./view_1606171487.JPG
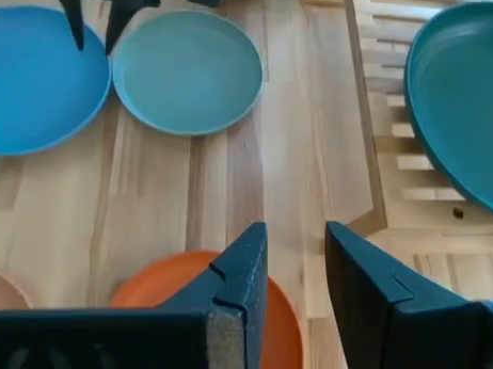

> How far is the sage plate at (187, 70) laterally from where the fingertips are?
left: 11.5 cm
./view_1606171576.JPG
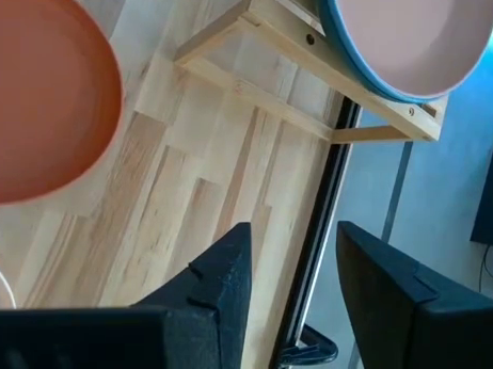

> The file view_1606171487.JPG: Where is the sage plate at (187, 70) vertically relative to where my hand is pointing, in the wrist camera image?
up: 2.8 cm
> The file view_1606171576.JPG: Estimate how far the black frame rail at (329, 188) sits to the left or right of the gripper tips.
right: 8.1 cm
